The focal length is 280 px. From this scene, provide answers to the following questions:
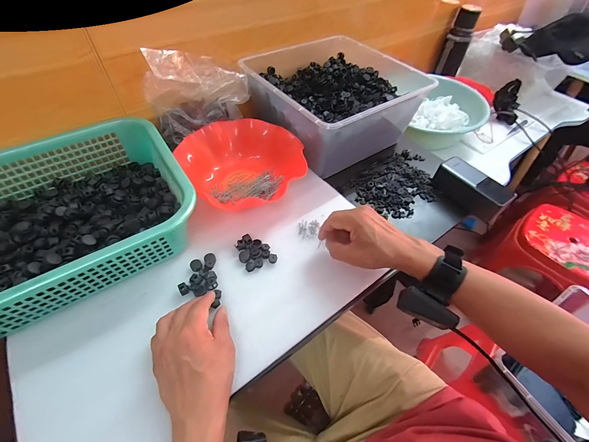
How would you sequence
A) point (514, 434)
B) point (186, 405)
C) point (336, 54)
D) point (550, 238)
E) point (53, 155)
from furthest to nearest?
point (550, 238), point (336, 54), point (514, 434), point (53, 155), point (186, 405)

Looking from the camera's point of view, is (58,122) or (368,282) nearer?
(368,282)

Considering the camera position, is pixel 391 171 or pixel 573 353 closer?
pixel 573 353

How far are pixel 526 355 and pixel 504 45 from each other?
99.0 cm

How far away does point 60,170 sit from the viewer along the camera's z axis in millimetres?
501

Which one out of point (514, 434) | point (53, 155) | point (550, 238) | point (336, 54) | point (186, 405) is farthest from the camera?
point (550, 238)

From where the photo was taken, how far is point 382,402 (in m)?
0.44

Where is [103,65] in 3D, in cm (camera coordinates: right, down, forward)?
(-31.7, -25.7, 46.7)

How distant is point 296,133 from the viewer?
54.2 centimetres

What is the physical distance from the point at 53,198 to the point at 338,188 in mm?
479

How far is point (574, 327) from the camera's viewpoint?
300 mm

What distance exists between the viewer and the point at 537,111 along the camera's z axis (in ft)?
3.33

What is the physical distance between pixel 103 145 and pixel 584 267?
130.7 cm

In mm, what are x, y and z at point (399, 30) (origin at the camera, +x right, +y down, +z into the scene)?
(375, -679, 1005)

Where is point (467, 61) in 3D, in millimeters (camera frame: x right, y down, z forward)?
(628, -578, 1022)

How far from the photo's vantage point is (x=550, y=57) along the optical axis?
0.87m

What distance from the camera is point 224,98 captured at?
0.53 meters

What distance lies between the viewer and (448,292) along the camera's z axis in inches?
14.03

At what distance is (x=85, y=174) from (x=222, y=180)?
9.63 inches

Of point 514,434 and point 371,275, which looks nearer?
point 371,275

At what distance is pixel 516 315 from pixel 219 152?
52.9 cm

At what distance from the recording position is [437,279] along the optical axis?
0.36 metres

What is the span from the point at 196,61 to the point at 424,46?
2.781ft
